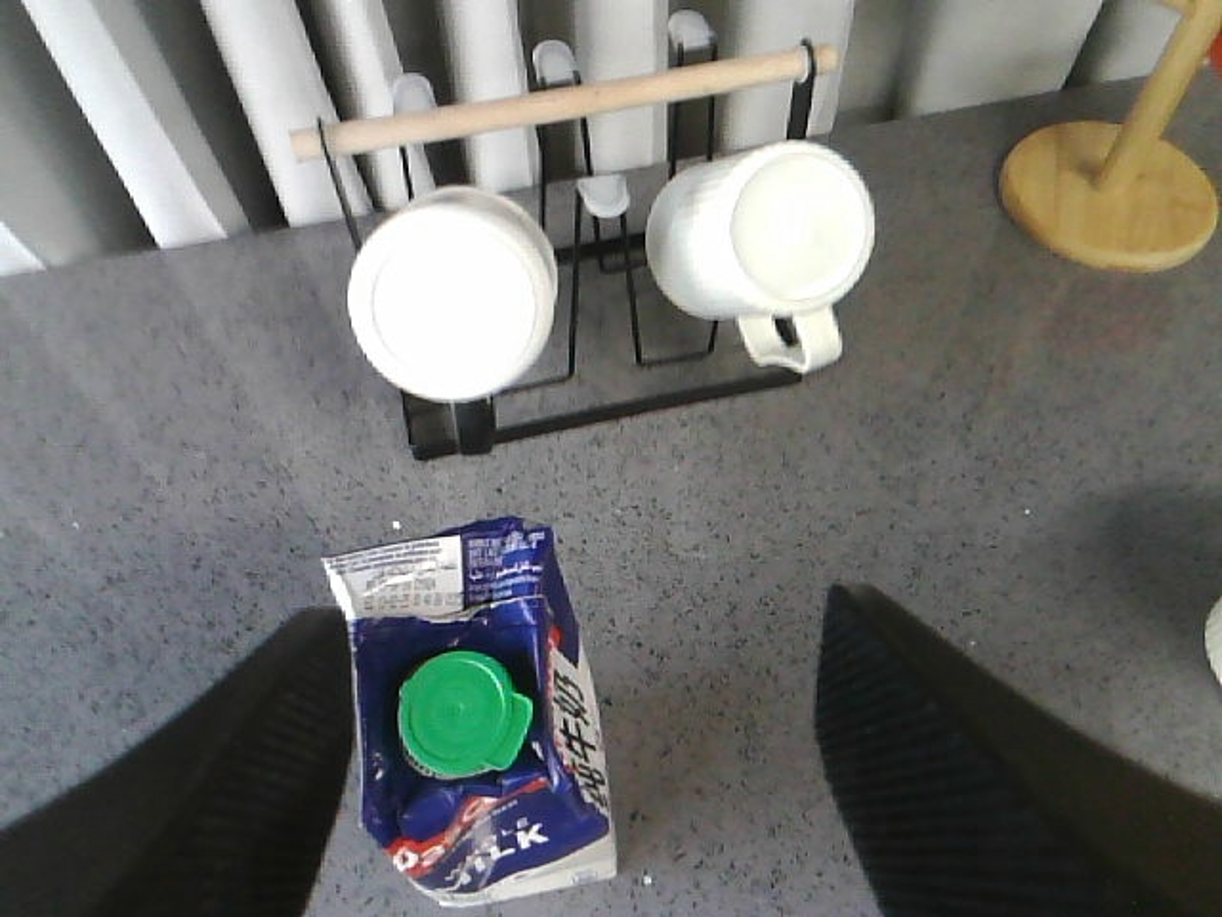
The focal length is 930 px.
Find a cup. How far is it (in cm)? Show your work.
Pixel: (760, 234)
Opposite edges: (734, 318), (788, 143)
Span in pixels = sqrt((788 - 734)**2 + (318 - 143)**2) = 183 px
Physical span ~ 8.1 cm
Distance from the camera = focal length * physical span / span in pixels = 930 * 8.1 / 183 = 41.2 cm
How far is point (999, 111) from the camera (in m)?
0.68
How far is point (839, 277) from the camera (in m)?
0.42
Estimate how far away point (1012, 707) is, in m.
0.08
